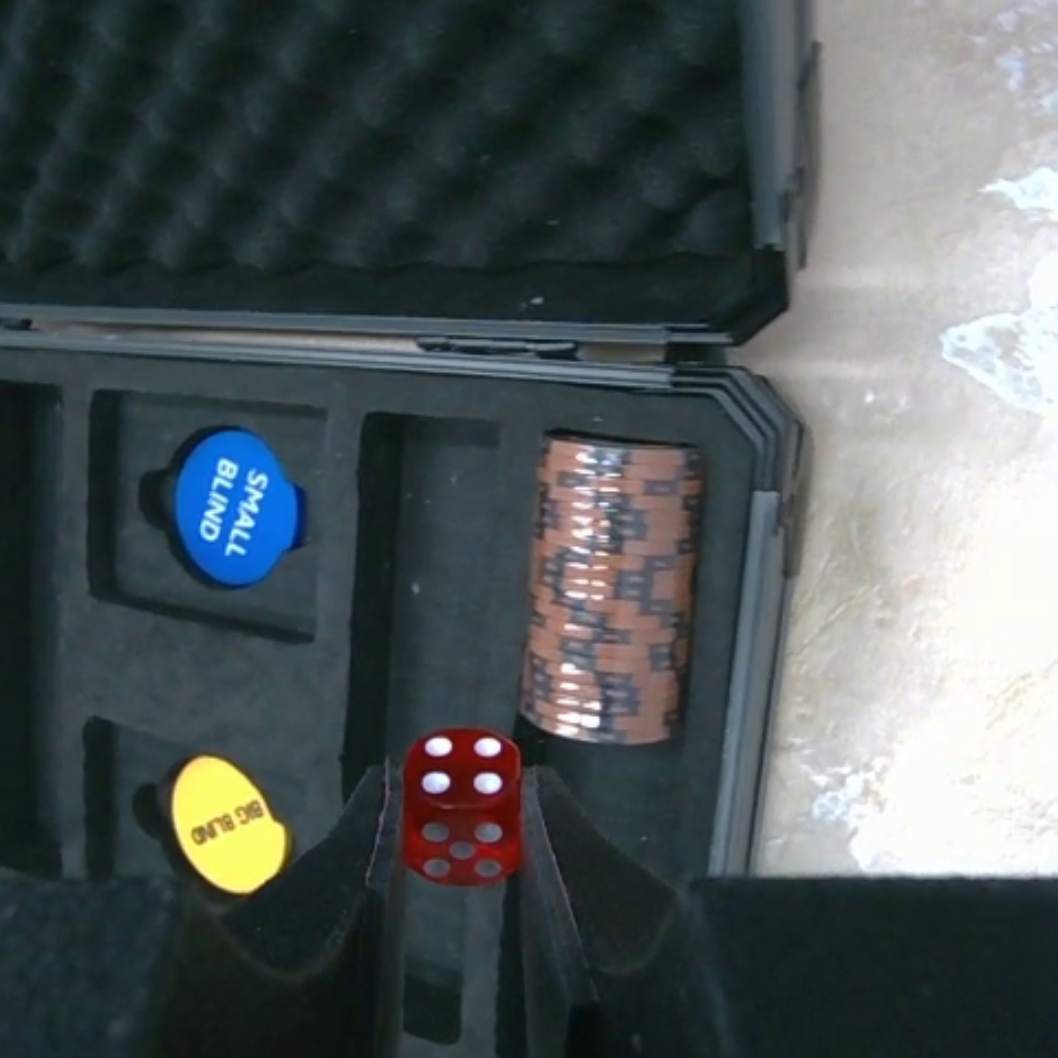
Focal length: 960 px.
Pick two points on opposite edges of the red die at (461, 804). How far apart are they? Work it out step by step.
Physical span: about 2.3 cm
Opposite edges: (459, 885), (463, 728)
Span in pixels = sqrt((463 - 459)^2 + (885 - 728)^2) = 157 px
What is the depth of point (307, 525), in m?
0.292
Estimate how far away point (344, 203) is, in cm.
24.3
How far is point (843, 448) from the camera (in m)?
0.252
